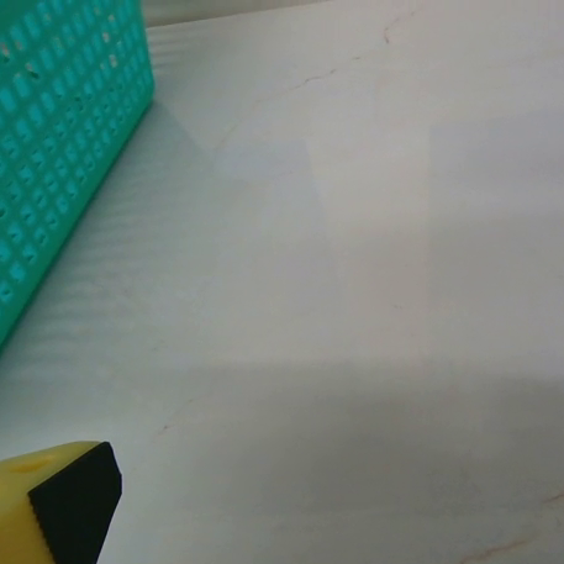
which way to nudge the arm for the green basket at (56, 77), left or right left
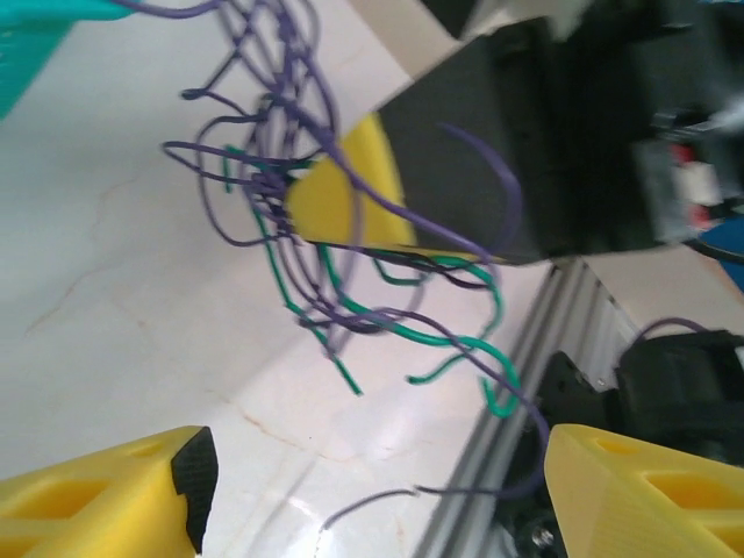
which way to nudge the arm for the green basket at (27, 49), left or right left
